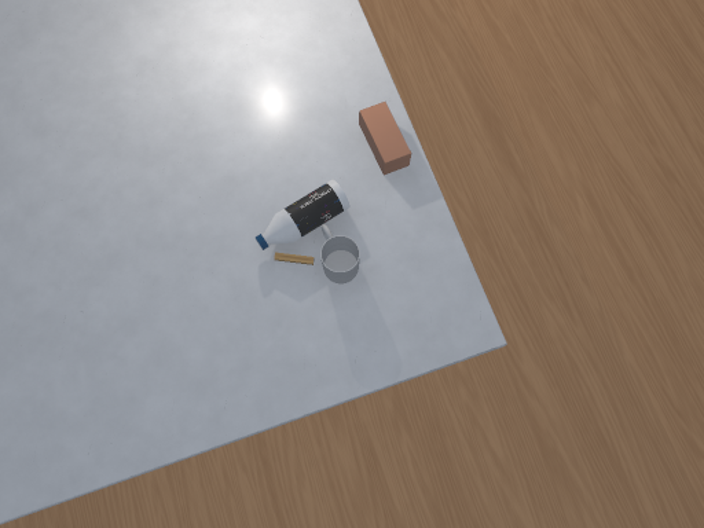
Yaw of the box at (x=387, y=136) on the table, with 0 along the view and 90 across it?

22 degrees

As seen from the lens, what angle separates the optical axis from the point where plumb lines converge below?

18 degrees

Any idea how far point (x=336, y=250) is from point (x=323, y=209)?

8.8cm

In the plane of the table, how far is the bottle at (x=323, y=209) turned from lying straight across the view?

34 degrees

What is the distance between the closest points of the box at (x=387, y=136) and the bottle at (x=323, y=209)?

10.5cm

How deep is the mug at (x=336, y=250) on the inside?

7.3cm

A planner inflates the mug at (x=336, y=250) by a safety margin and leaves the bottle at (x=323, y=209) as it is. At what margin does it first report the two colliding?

0.9cm

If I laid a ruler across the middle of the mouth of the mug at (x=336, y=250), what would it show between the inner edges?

6.9cm

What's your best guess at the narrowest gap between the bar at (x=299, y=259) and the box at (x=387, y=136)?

22.9cm

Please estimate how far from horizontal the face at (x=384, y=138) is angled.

0 degrees

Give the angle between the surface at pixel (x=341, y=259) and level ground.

1 degree

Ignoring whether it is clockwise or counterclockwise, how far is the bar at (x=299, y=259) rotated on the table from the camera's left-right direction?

7 degrees

